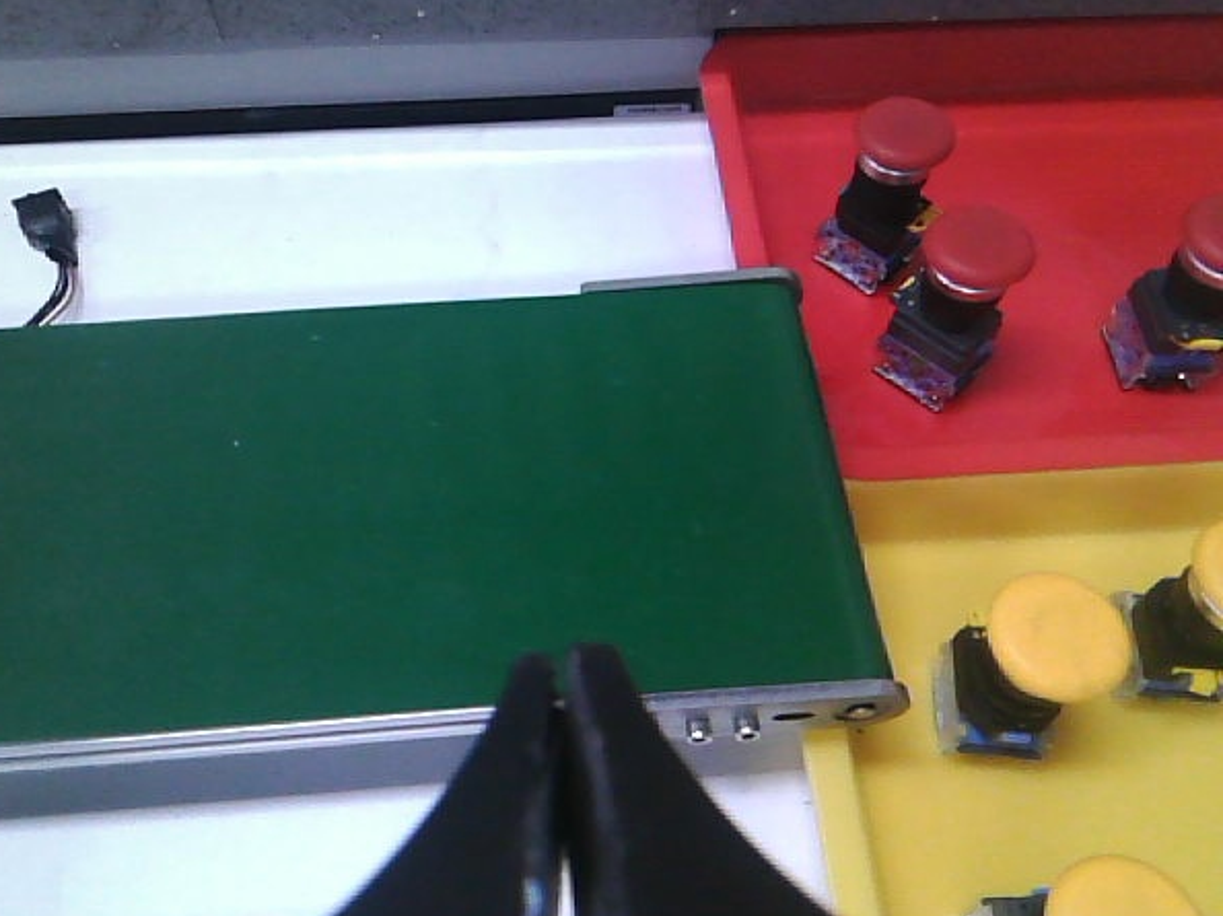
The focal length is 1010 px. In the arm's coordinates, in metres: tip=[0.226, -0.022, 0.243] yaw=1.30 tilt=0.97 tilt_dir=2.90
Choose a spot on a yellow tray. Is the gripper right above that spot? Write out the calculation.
Yellow tray: at (927, 546)
Spot straight below the gripper: below the picture
Gap right in the picture ~ 0.122 m
Gap up in the picture ~ 0.147 m
Picture right, in the arm's axes = (cos(yaw), sin(yaw)) = (cos(1.30), sin(1.30)) = (0.267, 0.964)
Picture up, in the arm's axes = (-sin(yaw), cos(yaw)) = (-0.964, 0.267)
Move = gap right * picture right + gap up * picture up = 0.122 * (0.267, 0.964) + 0.147 * (-0.964, 0.267) = (-0.109, 0.157) m
Target = tip + move = (0.226, -0.022) + (-0.109, 0.157) = (0.117, 0.135) m
Distance to move = sqrt((-0.109)**2 + 0.157**2) = 0.191 m
Lined up (within 0.02 m)? 0.191 >= 0.02, so no
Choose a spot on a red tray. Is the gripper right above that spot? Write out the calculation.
Red tray: at (773, 149)
Spot straight below the gripper: below the picture
Gap right in the picture ~ 0.091 m
Gap up in the picture ~ 0.364 m
Picture right, in the arm's axes = (cos(yaw), sin(yaw)) = (cos(1.30), sin(1.30)) = (0.267, 0.964)
Picture up, in the arm's axes = (-sin(yaw), cos(yaw)) = (-0.964, 0.267)
Move = gap right * picture right + gap up * picture up = 0.091 * (0.267, 0.964) + 0.364 * (-0.964, 0.267) = (-0.327, 0.185) m
Target = tip + move = (0.226, -0.022) + (-0.327, 0.185) = (-0.101, 0.163) m
Distance to move = sqrt((-0.327)**2 + 0.185**2) = 0.376 m
Lined up (within 0.02 m)? 0.376 >= 0.02, so no
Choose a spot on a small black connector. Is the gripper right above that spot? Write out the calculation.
Small black connector: at (46, 229)
Spot straight below the gripper: below the picture
Gap right in the picture ~ -0.243 m
Gap up in the picture ~ 0.307 m
Picture right, in the arm's axes = (cos(yaw), sin(yaw)) = (cos(1.30), sin(1.30)) = (0.267, 0.964)
Picture up, in the arm's axes = (-sin(yaw), cos(yaw)) = (-0.964, 0.267)
Move = gap right * picture right + gap up * picture up = -0.243 * (0.267, 0.964) + 0.307 * (-0.964, 0.267) = (-0.361, -0.152) m
Target = tip + move = (0.226, -0.022) + (-0.361, -0.152) = (-0.135, -0.174) m
Distance to move = sqrt((-0.361)**2 + (-0.152)**2) = 0.392 m
Lined up (within 0.02 m)? 0.392 >= 0.02, so no
